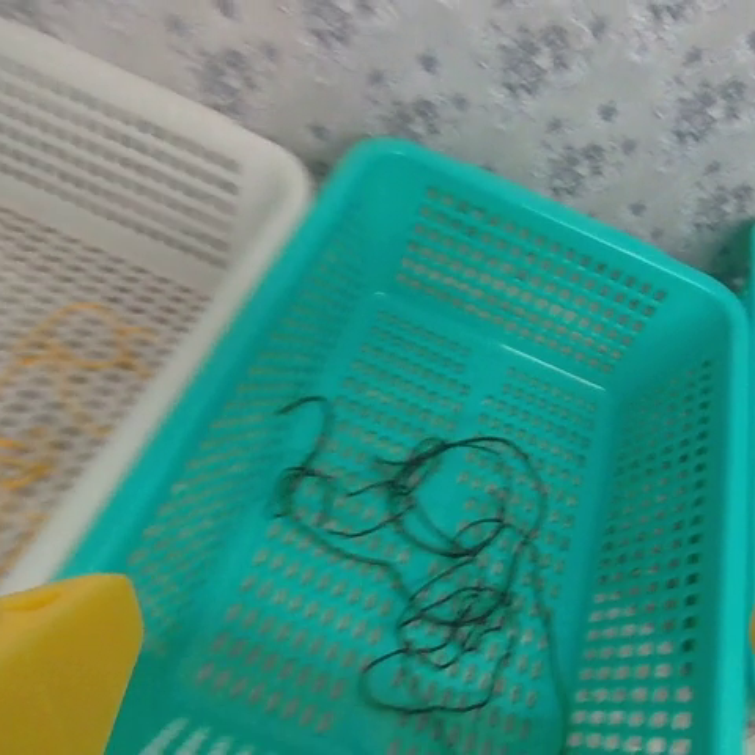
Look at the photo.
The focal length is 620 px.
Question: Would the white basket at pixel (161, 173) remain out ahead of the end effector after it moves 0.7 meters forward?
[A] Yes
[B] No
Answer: B

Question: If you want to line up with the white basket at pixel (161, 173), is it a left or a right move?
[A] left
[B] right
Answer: A

